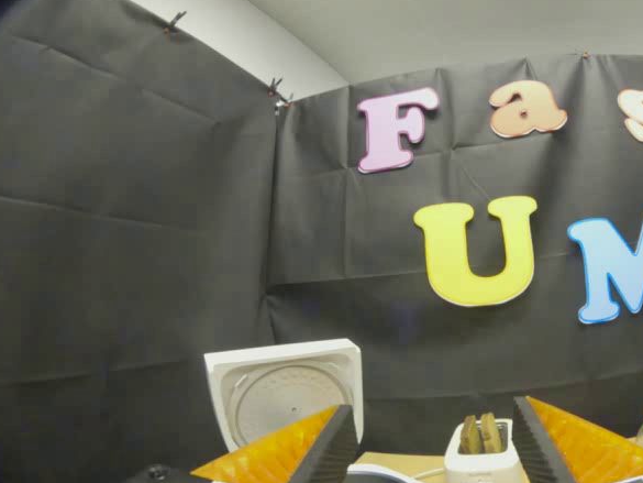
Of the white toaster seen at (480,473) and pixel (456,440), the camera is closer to the white toaster seen at (480,473).
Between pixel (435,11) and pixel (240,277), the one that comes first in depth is pixel (240,277).
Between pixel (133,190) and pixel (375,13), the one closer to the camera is pixel (133,190).
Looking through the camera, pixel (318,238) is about 1.183 meters away.
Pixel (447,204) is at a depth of 0.975 meters.
